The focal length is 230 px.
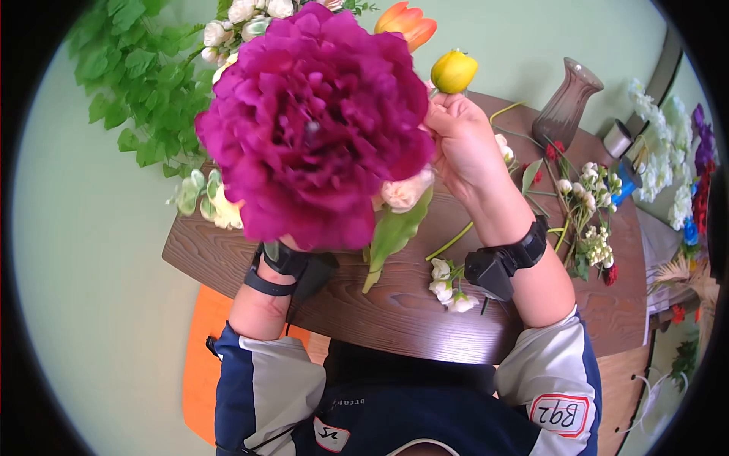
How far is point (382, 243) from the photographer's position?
9.15 inches

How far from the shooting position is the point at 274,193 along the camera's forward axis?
0.094 meters

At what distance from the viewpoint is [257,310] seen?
10.33 inches

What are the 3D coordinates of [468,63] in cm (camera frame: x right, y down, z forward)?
(8.9, -14.8, 16.2)

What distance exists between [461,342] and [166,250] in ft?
2.118

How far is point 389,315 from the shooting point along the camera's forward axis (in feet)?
1.004

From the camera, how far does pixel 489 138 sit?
0.545 feet

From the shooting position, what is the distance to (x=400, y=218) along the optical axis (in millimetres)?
206

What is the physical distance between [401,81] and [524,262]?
0.635 ft

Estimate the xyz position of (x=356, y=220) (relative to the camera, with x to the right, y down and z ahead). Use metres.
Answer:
(-0.009, -0.003, 0.148)

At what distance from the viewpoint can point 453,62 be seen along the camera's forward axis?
0.161 metres

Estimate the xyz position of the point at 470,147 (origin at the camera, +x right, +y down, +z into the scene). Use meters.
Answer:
(0.076, -0.059, 0.162)

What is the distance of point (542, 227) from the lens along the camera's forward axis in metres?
0.181

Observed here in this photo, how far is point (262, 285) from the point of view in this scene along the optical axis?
26.0 cm
